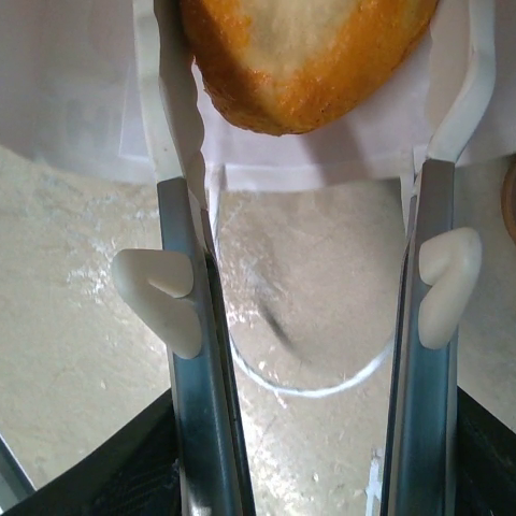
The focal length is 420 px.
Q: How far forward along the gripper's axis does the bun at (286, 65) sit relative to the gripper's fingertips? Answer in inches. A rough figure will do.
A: 2 inches ahead.
